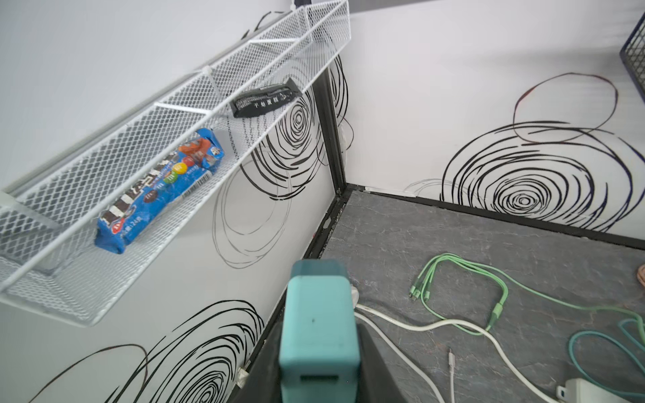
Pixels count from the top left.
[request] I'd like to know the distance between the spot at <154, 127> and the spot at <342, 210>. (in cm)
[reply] 47.2 centimeters
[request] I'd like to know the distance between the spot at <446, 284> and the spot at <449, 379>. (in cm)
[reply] 14.7 centimeters
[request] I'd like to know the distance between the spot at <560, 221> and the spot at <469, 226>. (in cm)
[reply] 18.6 centimeters
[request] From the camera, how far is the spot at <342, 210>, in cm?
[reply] 61.1 centimeters
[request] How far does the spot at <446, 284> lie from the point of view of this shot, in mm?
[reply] 439 millimeters
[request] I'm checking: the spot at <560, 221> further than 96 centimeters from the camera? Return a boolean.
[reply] False
